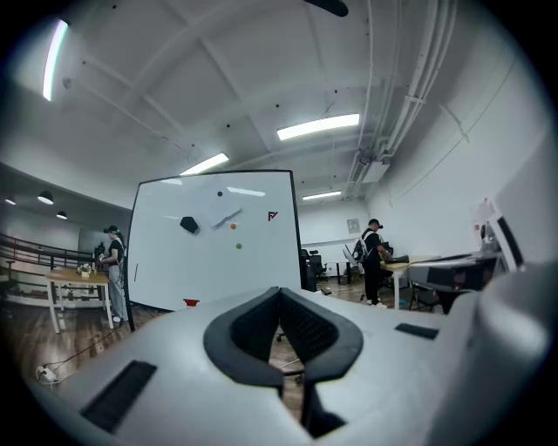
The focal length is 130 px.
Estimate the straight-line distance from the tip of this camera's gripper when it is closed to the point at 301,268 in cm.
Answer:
67.1

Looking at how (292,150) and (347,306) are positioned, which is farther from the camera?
(292,150)

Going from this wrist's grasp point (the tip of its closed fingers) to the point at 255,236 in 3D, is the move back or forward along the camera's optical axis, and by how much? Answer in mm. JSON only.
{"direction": "forward", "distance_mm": 643}

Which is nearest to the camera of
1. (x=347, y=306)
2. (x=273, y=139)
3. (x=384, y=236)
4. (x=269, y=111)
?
(x=347, y=306)

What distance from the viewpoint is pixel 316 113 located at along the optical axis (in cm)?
223.5

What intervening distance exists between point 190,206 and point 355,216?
6014mm

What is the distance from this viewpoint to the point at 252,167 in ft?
11.90

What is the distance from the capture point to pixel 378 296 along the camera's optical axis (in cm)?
237.2

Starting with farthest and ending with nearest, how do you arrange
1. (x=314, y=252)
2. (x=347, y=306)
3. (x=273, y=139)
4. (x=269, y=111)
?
(x=314, y=252), (x=273, y=139), (x=269, y=111), (x=347, y=306)

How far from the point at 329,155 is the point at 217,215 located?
363.6cm

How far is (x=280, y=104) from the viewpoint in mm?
2068

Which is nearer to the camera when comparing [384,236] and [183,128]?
[183,128]

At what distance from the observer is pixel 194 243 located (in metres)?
0.70

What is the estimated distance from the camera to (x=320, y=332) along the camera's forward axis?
2.30 inches

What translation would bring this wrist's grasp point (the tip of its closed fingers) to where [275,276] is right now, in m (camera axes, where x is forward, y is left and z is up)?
(0.599, 0.027, -0.251)

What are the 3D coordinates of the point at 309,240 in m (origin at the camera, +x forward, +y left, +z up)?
(5.468, -1.298, -0.771)

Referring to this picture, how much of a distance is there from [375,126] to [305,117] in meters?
1.64

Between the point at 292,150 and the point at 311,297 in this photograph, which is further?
the point at 292,150

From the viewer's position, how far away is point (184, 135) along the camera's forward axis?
2.38 metres

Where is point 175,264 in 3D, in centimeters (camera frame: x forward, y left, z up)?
(65.4, 62.6, -25.2)

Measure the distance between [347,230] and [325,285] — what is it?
2546 mm

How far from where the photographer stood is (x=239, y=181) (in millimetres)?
831

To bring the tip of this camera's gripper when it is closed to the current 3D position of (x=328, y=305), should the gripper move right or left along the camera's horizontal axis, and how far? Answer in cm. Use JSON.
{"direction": "right", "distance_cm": 2.3}

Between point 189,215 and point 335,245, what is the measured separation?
5.54 m

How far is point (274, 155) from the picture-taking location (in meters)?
3.22

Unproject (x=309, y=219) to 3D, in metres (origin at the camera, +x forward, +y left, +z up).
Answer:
(5.634, -1.293, 0.161)

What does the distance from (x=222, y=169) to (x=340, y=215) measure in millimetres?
4967
